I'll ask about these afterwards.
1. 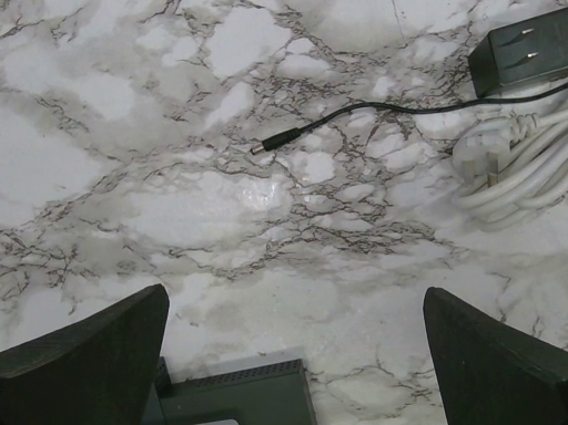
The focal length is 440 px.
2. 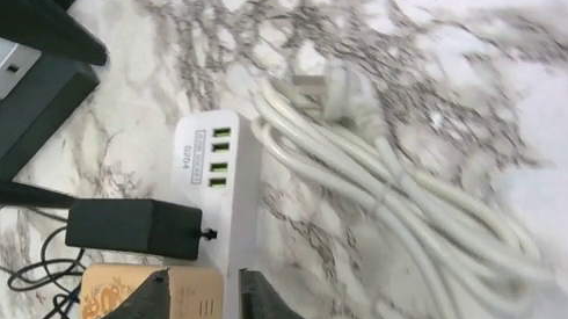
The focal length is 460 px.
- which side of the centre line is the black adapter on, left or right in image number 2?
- left
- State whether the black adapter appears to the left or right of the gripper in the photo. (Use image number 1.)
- right
